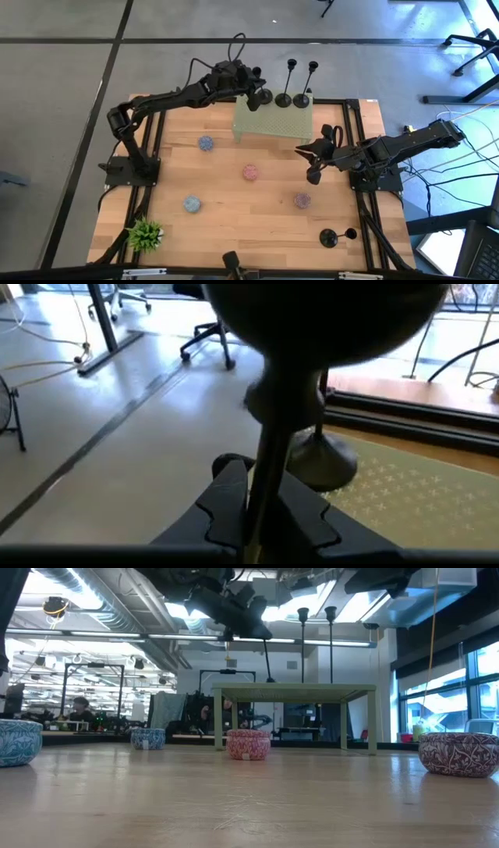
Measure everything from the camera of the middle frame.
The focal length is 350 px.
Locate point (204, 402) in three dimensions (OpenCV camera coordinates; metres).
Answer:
(-0.274, -0.129, 2.113)

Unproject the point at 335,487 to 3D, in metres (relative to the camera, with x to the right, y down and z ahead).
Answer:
(0.068, 0.051, 0.291)

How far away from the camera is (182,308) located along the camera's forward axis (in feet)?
10.970

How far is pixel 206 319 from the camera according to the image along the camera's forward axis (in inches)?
121.29

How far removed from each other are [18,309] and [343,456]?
180.55 inches

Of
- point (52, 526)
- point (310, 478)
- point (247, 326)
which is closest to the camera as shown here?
point (247, 326)

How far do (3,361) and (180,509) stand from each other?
233.3 centimetres

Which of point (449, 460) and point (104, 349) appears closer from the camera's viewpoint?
point (449, 460)

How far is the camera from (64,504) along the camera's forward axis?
153.9 cm

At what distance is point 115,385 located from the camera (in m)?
2.323

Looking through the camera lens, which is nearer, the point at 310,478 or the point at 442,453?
the point at 310,478

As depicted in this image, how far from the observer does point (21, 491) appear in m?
1.609

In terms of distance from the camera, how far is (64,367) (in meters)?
2.566

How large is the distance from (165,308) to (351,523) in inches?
142.33

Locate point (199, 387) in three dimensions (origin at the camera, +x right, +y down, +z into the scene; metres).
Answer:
(-0.327, -0.235, 2.250)

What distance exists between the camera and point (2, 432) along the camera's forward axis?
1.946 m

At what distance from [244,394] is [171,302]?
188.0 cm

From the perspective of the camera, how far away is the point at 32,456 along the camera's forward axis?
179.4 centimetres

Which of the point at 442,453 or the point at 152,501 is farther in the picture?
the point at 152,501

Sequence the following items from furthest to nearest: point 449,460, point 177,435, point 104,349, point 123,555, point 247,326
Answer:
point 104,349 > point 177,435 > point 449,460 > point 247,326 > point 123,555

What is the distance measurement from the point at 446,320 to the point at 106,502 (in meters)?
2.699

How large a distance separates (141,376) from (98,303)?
26.15 inches

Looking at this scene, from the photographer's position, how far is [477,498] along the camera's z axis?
282mm
